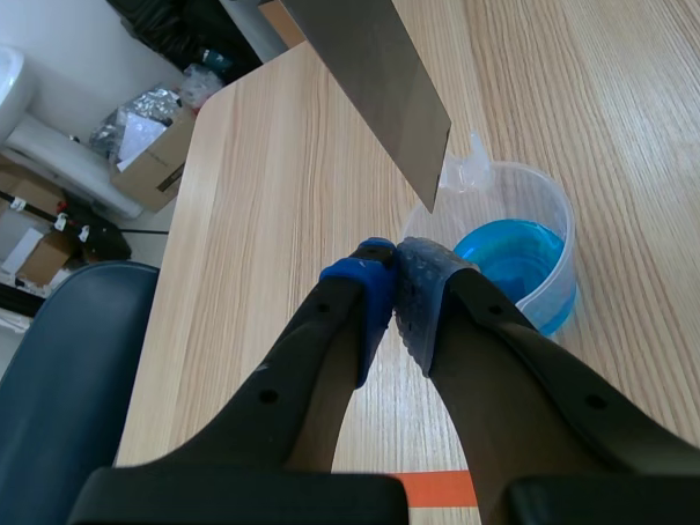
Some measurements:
> Report the depth value at the surface at x=698, y=80. (Unit: m) No need to be exact.
0.3 metres.
> From where the camera is, is the surface at x=85, y=39 the more distant one compared to the surface at x=186, y=421?
Yes.
> Does the surface at x=193, y=90 lie farther from the camera than the surface at x=41, y=488?
Yes.
> For the log: distance between the surface at x=193, y=90 and the surface at x=186, y=421, in m? No need to be exact.
2.0 metres.
> Depth reading at the surface at x=139, y=41, in m? No need to be exact.
2.1 metres.
